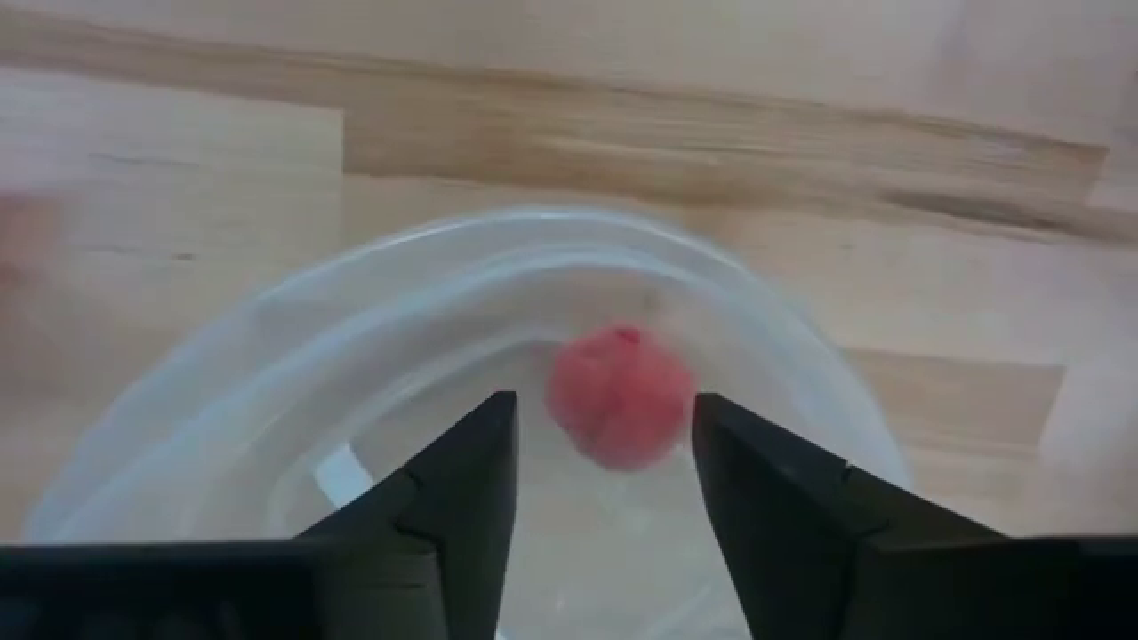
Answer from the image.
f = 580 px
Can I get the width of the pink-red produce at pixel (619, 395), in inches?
1.3 in

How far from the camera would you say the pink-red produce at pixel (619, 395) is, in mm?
137 mm

